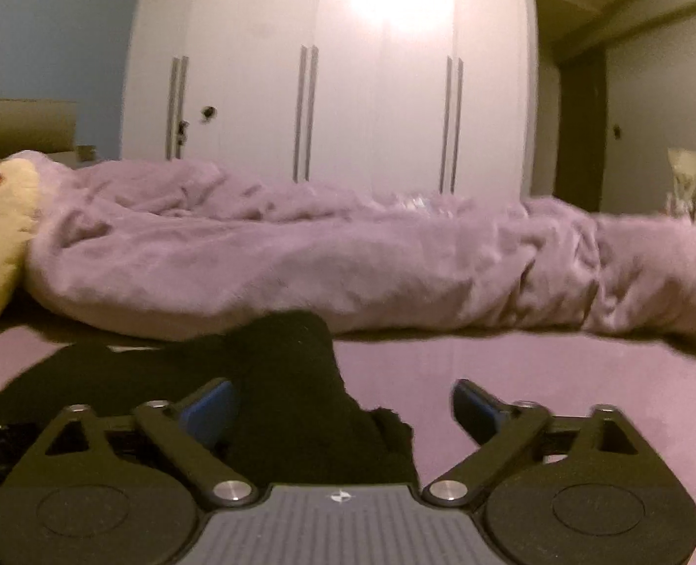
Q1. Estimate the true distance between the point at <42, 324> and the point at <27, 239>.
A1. About 11.9cm.

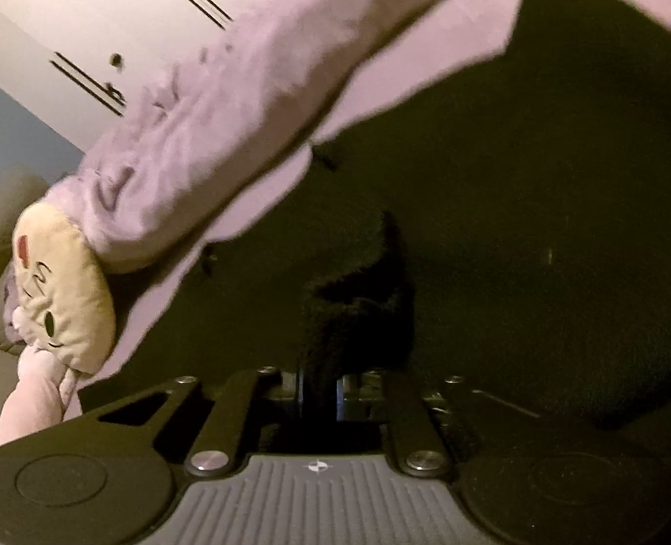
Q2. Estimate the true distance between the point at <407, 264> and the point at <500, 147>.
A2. About 8.0cm.

